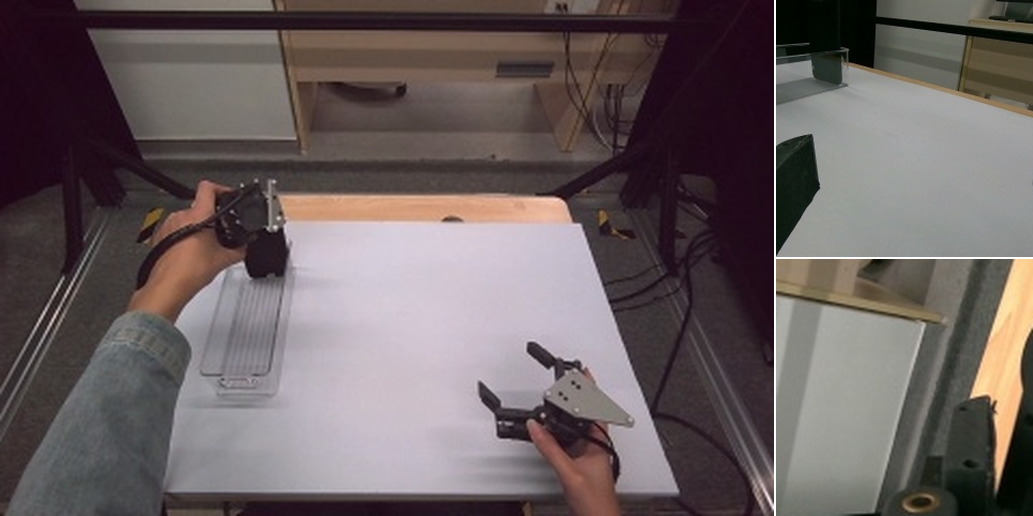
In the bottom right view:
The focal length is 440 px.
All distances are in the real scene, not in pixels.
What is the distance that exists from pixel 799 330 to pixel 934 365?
0.457 meters

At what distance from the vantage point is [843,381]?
4.550 feet

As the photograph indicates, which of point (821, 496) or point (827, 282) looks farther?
point (821, 496)

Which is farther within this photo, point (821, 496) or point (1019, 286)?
point (821, 496)

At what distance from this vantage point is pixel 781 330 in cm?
124.7

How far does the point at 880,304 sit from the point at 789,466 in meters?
0.566

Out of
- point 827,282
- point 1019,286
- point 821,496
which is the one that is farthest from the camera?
point 821,496

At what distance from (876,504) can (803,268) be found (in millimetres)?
864

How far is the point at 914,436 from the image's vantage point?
1565mm

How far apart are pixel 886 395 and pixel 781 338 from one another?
386 millimetres

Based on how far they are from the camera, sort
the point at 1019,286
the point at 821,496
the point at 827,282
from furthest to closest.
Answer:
the point at 821,496, the point at 827,282, the point at 1019,286

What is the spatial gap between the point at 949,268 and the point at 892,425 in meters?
0.573

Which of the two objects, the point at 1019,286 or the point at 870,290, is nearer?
the point at 1019,286

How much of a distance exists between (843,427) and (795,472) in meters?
0.199

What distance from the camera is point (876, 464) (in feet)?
5.158

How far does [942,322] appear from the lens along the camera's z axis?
1493mm

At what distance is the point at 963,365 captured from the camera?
4.602 feet

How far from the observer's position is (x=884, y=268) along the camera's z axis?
187.3 cm

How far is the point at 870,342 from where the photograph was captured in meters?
1.382

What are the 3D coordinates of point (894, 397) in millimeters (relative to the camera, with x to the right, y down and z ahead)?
(-28, 35, 1504)

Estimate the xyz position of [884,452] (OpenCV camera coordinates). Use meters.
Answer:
(-0.065, 0.228, 1.569)

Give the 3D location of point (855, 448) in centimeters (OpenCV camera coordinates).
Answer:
(-15.5, 20.3, 150.2)

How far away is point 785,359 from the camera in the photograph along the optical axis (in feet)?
4.192
